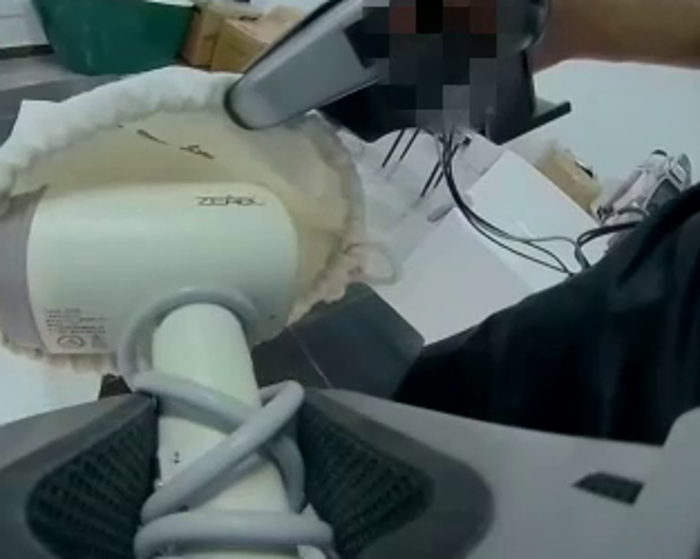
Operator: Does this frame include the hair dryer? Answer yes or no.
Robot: Yes.
